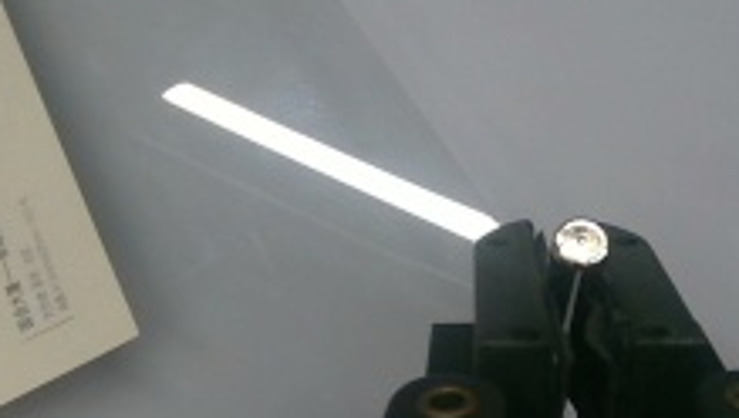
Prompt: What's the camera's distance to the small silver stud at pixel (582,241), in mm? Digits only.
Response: 96

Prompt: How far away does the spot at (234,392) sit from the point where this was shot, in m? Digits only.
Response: 0.156

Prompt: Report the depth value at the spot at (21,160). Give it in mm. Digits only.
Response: 187

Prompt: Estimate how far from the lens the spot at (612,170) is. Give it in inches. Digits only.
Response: 7.0

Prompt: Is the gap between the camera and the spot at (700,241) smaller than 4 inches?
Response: no

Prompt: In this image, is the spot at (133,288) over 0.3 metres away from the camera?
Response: no

